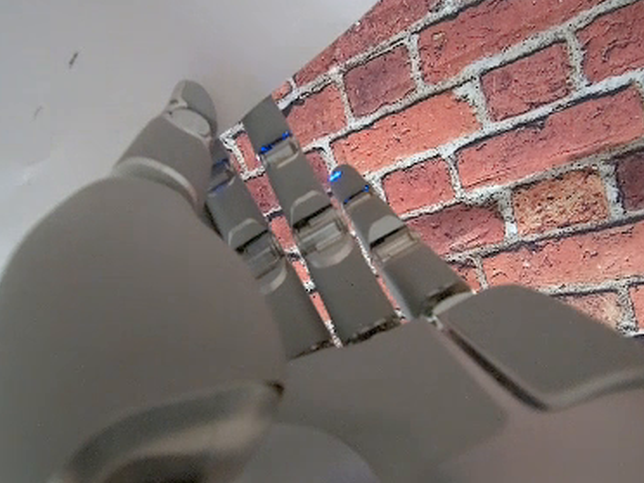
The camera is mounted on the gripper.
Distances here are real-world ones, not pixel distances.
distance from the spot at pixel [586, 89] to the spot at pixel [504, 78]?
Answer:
~7.8 centimeters
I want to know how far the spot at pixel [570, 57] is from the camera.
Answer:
~46.3 centimeters
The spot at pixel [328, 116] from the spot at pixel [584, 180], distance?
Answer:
~30.4 centimeters
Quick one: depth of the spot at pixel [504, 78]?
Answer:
~48.3 centimeters
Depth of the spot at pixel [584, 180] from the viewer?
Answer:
~49.0 centimeters
